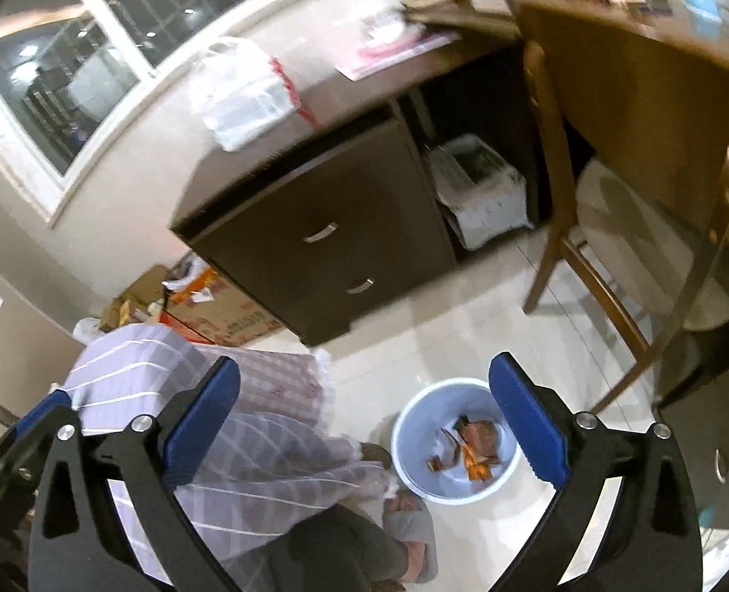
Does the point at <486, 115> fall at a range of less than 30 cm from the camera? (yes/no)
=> No
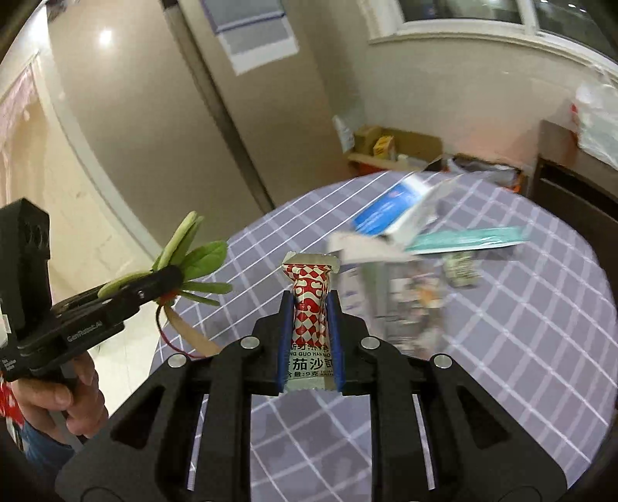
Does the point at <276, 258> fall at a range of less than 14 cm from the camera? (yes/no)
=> No
